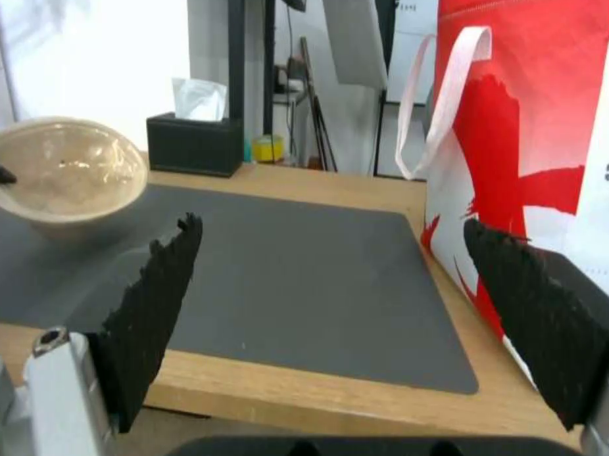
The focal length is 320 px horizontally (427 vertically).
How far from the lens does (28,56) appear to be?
87.0 cm

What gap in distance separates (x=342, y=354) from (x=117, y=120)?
2.877 feet

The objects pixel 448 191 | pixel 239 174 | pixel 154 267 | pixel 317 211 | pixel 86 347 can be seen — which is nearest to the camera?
pixel 86 347

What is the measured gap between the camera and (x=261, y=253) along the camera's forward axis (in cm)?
46.8

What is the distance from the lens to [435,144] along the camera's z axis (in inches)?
12.70

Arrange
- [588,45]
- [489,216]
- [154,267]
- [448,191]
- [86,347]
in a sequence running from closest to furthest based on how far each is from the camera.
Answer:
[86,347]
[154,267]
[588,45]
[489,216]
[448,191]

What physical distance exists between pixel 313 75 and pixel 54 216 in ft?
8.656

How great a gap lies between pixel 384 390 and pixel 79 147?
19.38 inches

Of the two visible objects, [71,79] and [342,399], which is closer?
[342,399]

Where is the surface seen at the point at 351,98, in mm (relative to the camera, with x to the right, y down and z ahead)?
(426, -871, 2833)

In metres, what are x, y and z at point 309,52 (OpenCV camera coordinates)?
(0.045, -1.147, 2.748)

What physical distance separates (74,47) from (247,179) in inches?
22.69

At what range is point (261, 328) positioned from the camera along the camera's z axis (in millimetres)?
341

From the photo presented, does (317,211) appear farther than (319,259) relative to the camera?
Yes

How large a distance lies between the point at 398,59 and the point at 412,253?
2395mm

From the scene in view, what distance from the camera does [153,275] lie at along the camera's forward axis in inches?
3.51

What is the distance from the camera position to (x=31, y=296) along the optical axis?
362 mm

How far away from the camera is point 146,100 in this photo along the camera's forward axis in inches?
34.48

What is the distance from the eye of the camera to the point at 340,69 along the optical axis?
1.990 metres

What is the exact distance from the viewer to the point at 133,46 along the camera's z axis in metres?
0.842

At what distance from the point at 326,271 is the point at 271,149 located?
0.711 meters

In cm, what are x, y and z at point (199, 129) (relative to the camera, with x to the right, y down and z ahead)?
(-24.1, -17.1, 72.8)

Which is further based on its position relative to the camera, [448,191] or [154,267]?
[448,191]
